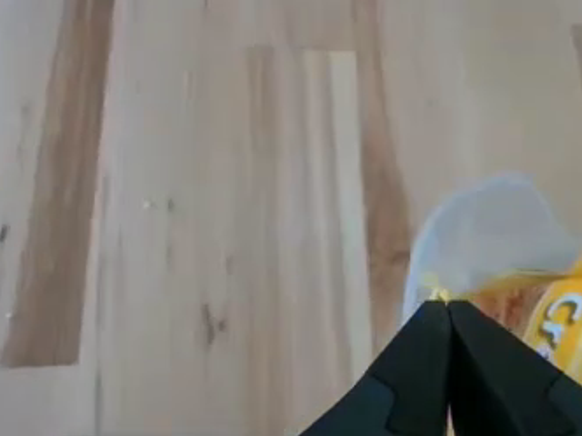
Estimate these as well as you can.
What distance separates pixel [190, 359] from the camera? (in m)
Pixel [190, 359] sits about 0.180 m away.
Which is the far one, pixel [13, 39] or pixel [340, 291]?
Pixel [13, 39] is further away.
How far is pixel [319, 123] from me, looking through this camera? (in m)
The camera is 0.210 m from pixel [319, 123].
